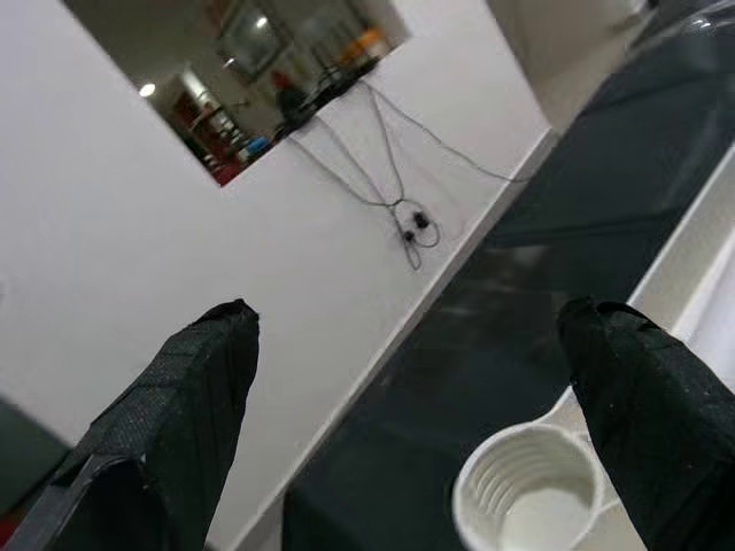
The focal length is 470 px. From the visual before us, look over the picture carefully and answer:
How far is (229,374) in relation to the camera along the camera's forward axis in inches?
3.36

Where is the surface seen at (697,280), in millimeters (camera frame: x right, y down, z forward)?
(157, 4, 225)

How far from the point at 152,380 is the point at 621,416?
3.03 inches

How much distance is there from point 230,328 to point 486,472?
0.148 metres

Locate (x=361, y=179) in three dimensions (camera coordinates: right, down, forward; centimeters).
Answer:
(-3.1, -29.8, 150.9)

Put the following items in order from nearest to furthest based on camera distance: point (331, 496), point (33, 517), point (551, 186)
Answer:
1. point (33, 517)
2. point (331, 496)
3. point (551, 186)

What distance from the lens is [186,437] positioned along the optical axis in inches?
2.73

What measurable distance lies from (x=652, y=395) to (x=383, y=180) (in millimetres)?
1522

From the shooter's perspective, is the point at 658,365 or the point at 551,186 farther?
the point at 551,186

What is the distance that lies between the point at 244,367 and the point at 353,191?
4.665 ft

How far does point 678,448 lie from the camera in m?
0.068

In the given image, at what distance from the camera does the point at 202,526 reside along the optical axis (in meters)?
0.075

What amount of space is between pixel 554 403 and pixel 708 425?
0.182m

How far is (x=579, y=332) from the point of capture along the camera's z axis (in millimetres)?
92

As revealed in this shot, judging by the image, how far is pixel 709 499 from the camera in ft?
0.210

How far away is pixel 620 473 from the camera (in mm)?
81

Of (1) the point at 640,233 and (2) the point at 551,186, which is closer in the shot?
(1) the point at 640,233

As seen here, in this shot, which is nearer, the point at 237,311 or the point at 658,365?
the point at 658,365

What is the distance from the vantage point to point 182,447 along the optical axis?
6.8cm

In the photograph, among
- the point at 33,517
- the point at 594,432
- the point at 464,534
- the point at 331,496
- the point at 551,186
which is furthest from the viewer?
the point at 551,186

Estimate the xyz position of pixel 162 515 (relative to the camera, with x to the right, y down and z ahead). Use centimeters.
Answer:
(-2.9, 3.4, 6.4)

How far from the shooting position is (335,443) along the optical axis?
31.5cm
